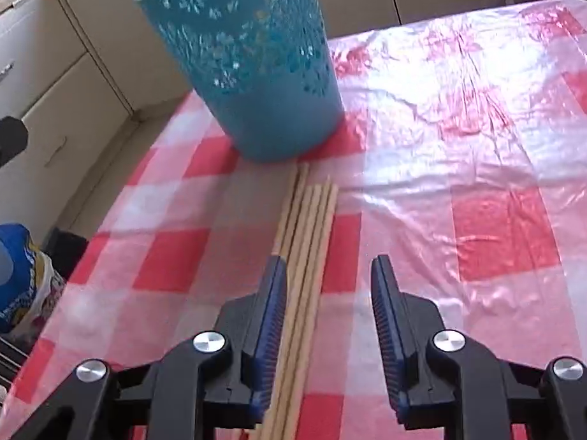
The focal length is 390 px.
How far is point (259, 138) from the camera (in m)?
0.293
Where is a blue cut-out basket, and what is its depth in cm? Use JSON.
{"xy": [257, 59], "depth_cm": 24.2}
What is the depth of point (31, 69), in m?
1.005
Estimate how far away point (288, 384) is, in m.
0.173
